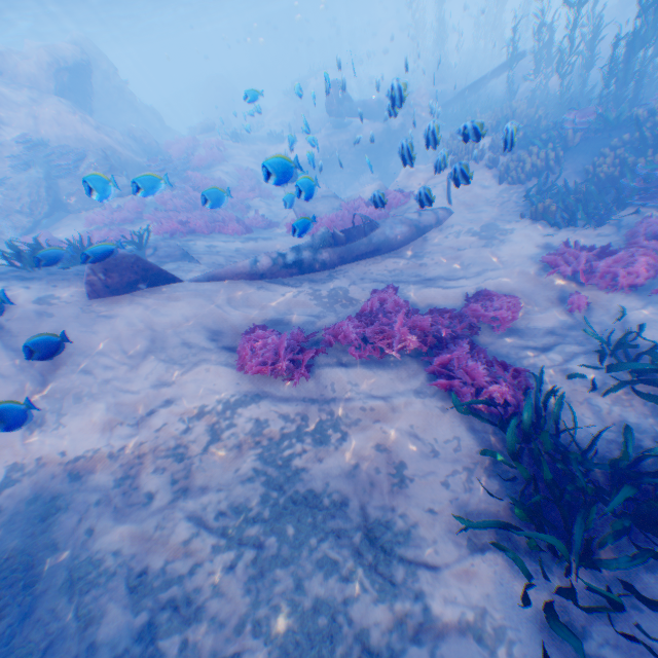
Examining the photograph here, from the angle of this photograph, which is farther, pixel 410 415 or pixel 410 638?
pixel 410 415

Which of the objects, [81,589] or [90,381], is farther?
[90,381]

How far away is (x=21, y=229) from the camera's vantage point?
46.2 ft

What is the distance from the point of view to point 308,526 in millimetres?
4305

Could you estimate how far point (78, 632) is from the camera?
365 centimetres

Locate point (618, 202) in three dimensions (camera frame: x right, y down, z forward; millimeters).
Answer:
(7670, -3365, 8719)

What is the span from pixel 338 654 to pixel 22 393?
6.39 metres

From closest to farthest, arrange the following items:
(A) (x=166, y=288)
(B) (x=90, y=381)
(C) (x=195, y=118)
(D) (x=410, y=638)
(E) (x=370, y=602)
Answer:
(D) (x=410, y=638)
(E) (x=370, y=602)
(B) (x=90, y=381)
(A) (x=166, y=288)
(C) (x=195, y=118)

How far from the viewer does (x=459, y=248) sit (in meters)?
9.39

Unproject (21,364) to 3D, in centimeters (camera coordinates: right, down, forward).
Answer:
(-562, 65, 601)

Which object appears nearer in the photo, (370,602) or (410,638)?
(410,638)

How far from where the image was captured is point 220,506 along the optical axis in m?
4.45

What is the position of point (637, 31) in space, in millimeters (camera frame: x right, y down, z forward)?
(9149, -8814, 9742)

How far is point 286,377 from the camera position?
5.93 meters

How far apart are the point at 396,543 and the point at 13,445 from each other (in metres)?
6.06

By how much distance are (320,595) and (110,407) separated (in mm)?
4413

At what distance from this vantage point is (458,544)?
4062mm

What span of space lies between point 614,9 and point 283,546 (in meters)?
37.7

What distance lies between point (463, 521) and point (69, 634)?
15.4 feet

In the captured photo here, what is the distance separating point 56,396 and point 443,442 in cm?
660

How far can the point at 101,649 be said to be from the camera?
3508 millimetres

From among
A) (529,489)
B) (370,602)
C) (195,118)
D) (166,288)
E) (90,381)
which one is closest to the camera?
(370,602)

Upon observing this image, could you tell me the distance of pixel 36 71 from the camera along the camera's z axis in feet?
58.7
